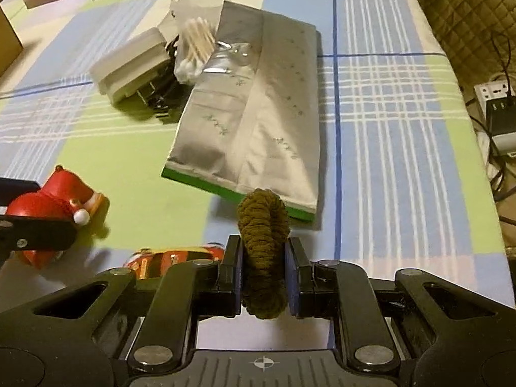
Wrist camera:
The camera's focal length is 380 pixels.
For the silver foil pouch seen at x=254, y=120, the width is 7.8 cm.
